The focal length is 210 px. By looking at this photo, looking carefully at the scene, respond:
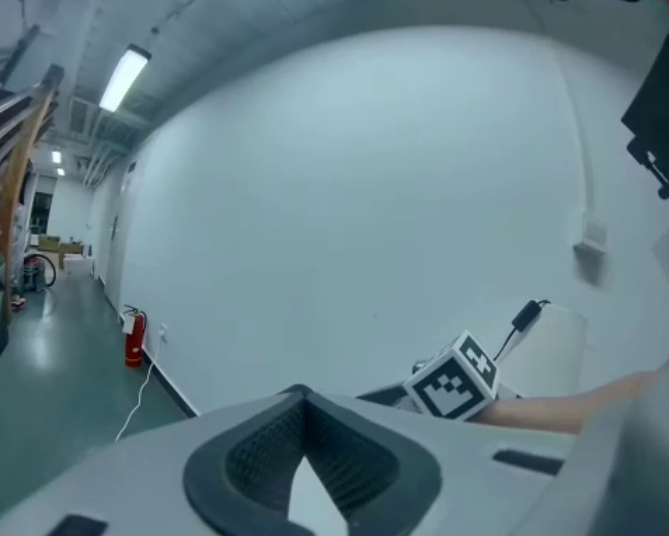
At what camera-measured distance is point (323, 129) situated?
74.1 cm

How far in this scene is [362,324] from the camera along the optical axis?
589 mm

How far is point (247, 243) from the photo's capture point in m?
0.81

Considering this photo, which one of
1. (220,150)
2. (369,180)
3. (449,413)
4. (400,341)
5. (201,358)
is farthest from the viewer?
(220,150)

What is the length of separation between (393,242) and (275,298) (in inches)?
16.93

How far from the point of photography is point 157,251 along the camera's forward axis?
1.18m

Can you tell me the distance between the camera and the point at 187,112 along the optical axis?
1325 mm

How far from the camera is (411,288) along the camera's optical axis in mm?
554

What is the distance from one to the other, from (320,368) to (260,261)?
0.45 m

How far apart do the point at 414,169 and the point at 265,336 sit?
2.404 feet

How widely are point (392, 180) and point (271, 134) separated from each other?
0.60m

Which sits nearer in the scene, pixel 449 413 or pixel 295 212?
pixel 449 413

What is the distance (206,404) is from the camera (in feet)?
2.67

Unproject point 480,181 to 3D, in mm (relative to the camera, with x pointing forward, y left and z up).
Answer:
(518, -397, 239)

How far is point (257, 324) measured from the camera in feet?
2.41

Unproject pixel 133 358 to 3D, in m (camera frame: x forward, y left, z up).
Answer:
(1.049, 1.458, -0.635)

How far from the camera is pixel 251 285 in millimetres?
773

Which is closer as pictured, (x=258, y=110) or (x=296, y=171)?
(x=296, y=171)

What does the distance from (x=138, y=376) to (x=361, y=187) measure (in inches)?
70.53

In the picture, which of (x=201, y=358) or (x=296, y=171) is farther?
(x=201, y=358)

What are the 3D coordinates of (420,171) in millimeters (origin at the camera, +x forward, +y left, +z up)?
(586, -249, 279)

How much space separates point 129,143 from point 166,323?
10.045 ft

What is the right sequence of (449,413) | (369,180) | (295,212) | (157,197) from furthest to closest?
(157,197) → (295,212) → (369,180) → (449,413)
